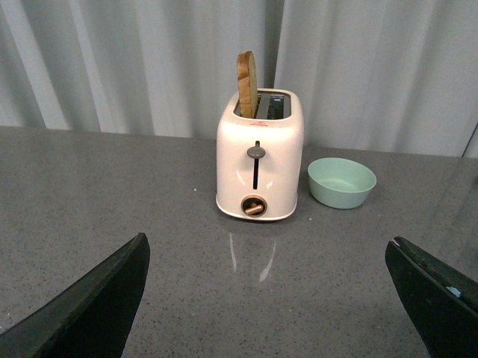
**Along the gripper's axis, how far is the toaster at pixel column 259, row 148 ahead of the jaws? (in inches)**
Around 11.0in.

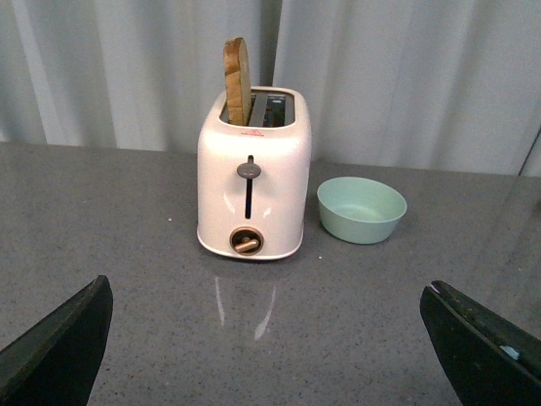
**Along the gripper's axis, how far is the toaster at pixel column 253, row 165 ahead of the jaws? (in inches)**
Around 10.9in.

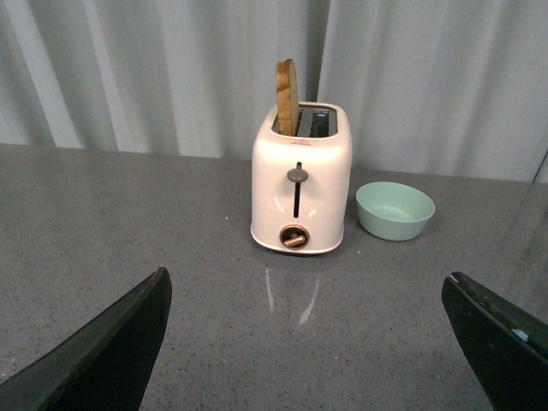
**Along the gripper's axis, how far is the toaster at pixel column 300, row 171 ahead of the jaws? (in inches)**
Around 10.9in.

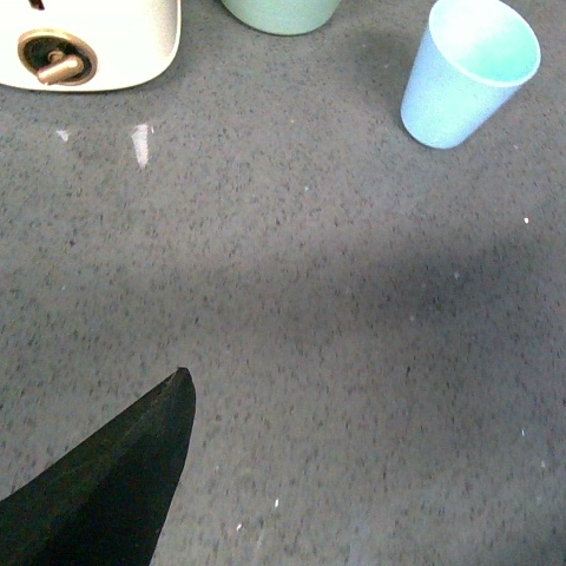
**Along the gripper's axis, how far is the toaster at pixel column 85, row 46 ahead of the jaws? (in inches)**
Around 8.3in.

